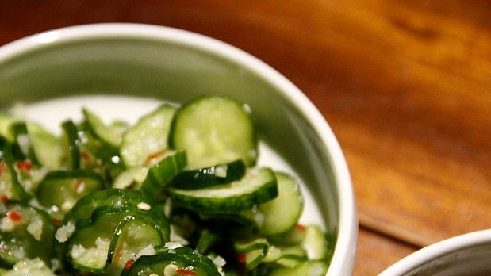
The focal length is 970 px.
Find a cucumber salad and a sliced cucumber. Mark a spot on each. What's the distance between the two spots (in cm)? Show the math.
Cucumber salad: at (118, 248), depth ≈ 24.4 cm
Sliced cucumber: at (231, 193), depth ≈ 25.2 cm
Gap in the image plane ≈ 3.2 cm
Depth gap = 25.2 − 24.4 = 0.8 cm
Total distance = √(gap in the image plane² + depth gap²) = √(3.2² + 0.8²) = 3.3 cm
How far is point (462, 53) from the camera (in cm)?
32.8
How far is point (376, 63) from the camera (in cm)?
32.4
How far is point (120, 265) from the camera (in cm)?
24.6
